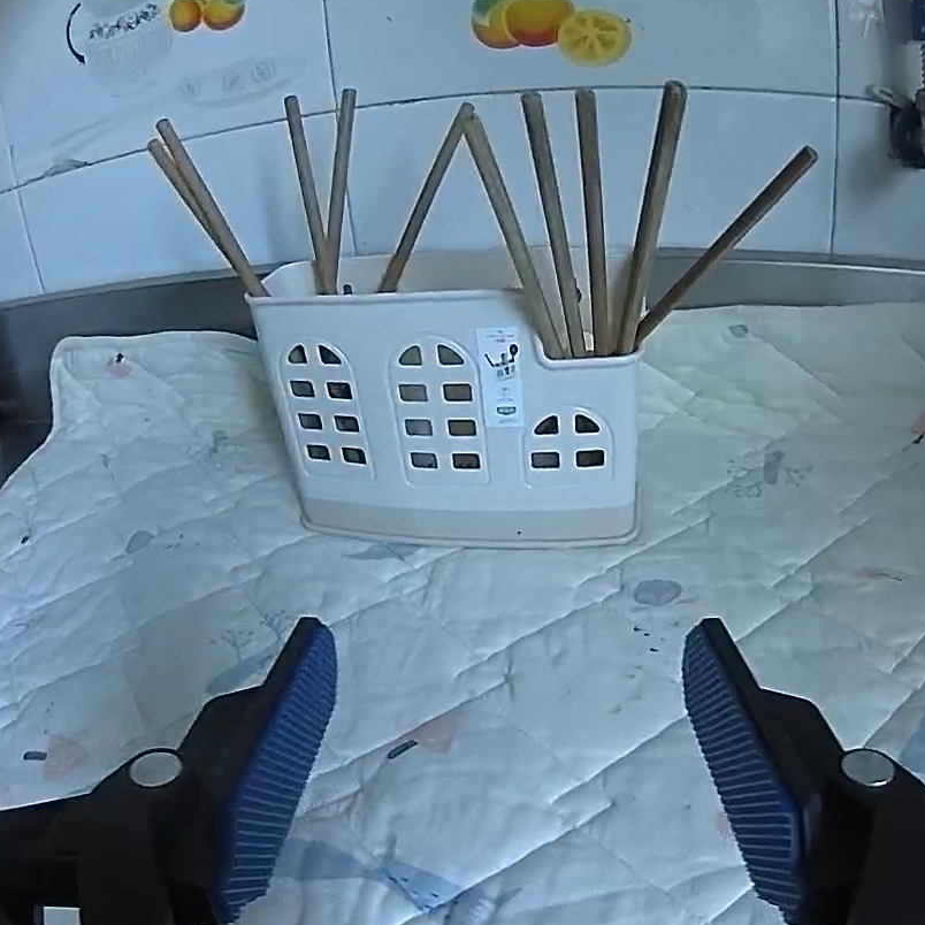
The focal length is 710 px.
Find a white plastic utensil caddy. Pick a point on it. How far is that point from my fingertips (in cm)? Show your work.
Where the fingertips would meet: pixel (510, 649), depth ≈ 12.9 cm
White plastic utensil caddy: pixel (426, 415), depth ≈ 34.5 cm
Ahead = object depth - fingertip depth = 34.5 - 12.9 = 21.6 cm
Right of the fingertips ≈ -3.9 cm
Down from the fingertips ≈ -5.5 cm
Distance = √(ahead² + right² + down²) = √(21.6² + (-3.9)² + (-5.5)²) = 22.6 cm
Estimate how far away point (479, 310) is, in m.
0.311
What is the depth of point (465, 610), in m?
0.338
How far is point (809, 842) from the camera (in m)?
0.066
